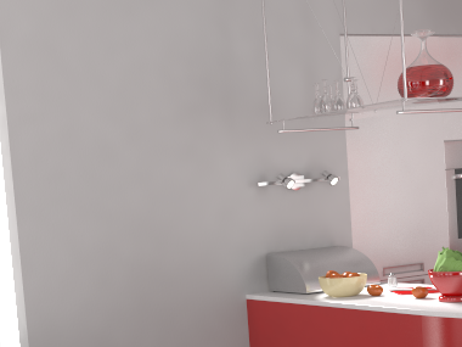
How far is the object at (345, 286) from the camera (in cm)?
449.0
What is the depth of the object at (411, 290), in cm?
445.5
